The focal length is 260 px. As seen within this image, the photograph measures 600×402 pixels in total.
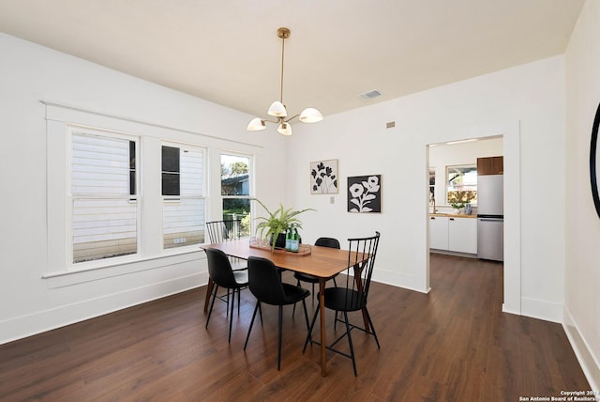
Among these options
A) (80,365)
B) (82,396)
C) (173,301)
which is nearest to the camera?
(82,396)

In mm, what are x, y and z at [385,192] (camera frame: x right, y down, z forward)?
(1373, -143, 4191)

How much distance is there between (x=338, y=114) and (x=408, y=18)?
252 cm

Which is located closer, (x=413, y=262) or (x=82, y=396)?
(x=82, y=396)

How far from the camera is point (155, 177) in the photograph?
3.58 m

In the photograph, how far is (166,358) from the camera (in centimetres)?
224

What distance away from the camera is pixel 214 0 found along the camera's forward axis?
2049 millimetres

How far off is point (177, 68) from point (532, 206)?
14.5ft

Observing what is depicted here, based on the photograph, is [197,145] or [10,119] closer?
[10,119]

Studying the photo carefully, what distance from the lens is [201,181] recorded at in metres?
4.21

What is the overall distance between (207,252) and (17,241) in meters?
1.83

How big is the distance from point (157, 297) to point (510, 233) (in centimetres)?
454

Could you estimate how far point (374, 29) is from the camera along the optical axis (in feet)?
7.85

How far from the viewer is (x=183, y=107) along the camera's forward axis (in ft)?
12.7

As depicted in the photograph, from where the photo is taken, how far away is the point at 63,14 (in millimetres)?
2225

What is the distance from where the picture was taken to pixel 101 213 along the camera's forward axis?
3.21 meters

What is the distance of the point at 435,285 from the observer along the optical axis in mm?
4066

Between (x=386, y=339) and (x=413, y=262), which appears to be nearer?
(x=386, y=339)

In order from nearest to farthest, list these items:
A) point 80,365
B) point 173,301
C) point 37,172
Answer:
point 80,365 → point 37,172 → point 173,301

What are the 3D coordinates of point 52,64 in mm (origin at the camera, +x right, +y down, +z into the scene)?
(-2608, -1440, 2764)

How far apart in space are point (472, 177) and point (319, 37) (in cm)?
554

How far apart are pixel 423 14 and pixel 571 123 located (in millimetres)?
1843

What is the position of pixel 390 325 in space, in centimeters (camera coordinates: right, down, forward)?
(97, 133, 280)
